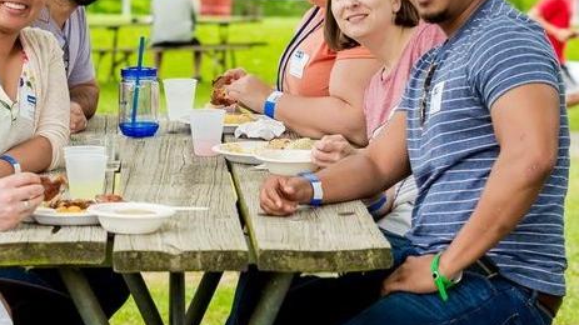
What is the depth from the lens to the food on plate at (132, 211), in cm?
333.8
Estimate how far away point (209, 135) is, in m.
4.582
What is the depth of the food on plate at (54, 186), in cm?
363.9
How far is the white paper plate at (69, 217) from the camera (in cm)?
334.4
